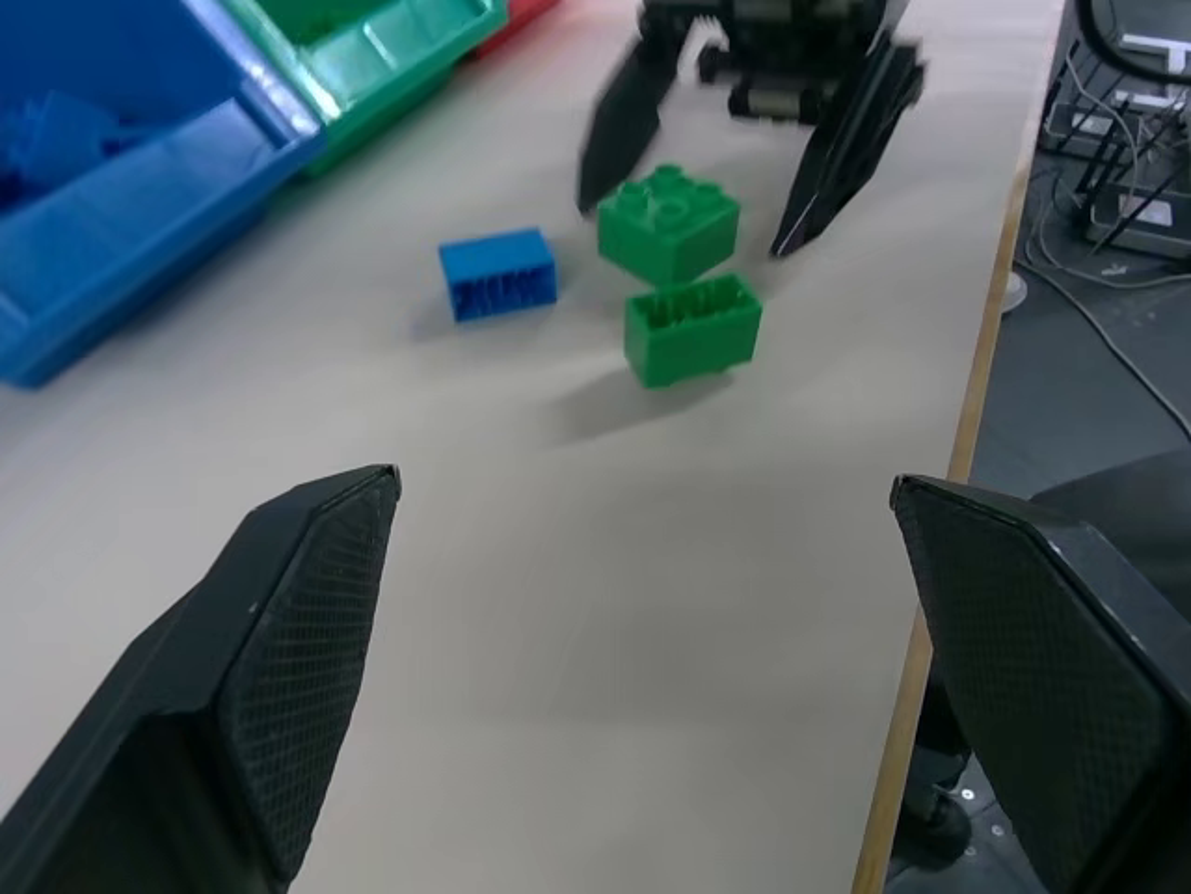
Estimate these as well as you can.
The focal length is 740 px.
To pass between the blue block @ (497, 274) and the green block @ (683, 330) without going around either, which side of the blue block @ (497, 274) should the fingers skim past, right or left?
right

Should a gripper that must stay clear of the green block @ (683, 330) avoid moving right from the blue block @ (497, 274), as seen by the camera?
yes

